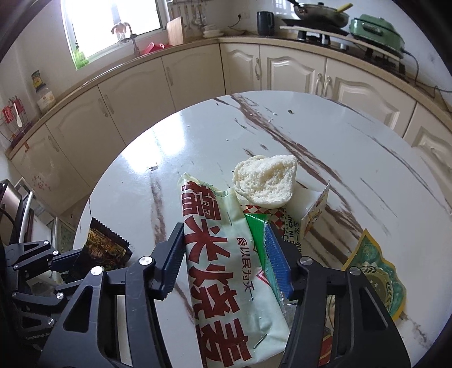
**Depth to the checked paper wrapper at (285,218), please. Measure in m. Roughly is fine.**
Around 0.13 m.

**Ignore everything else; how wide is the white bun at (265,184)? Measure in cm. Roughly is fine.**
Probably around 5 cm.

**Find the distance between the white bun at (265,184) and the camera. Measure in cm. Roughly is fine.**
Somewhere near 14 cm.

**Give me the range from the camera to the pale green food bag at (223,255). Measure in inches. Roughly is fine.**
Estimated at 4 in.

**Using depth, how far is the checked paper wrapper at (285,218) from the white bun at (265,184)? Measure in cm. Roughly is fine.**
My estimate is 3 cm.

